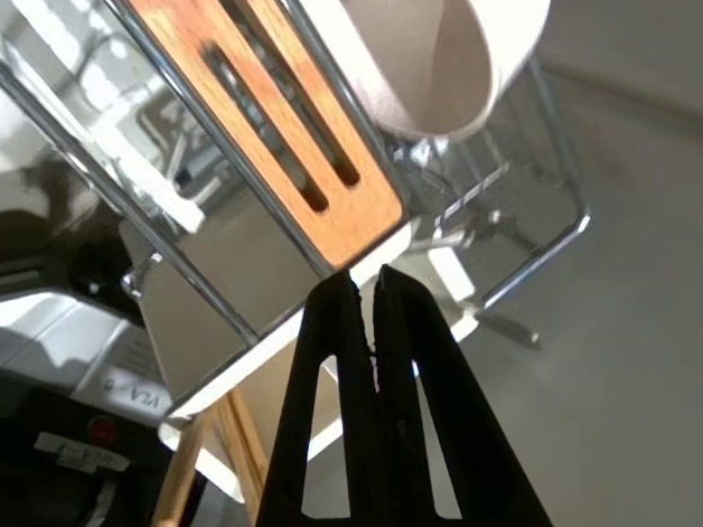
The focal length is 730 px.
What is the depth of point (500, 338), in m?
0.429
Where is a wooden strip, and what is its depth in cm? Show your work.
Location: (189, 24)
Endpoints: (200, 96), (291, 25)
Size in the image = √((291 − 200)² + (96 − 25)²) = 115 px
True size ≈ 4.2 cm
Depth = focal length × true size / size in the image = 730 × 4.2 / 115 = 26.7 cm
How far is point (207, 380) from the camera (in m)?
0.337
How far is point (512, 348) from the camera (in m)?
0.419
